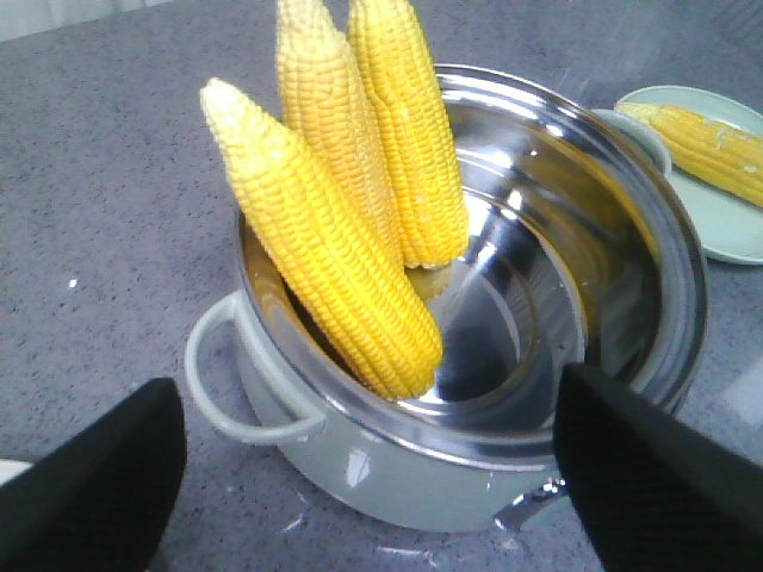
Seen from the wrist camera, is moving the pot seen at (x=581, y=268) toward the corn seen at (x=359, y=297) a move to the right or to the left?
left
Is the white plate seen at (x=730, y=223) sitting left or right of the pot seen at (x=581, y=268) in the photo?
right
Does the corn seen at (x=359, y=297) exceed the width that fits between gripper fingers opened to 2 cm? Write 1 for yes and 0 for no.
1
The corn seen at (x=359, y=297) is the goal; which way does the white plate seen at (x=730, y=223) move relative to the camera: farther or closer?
closer
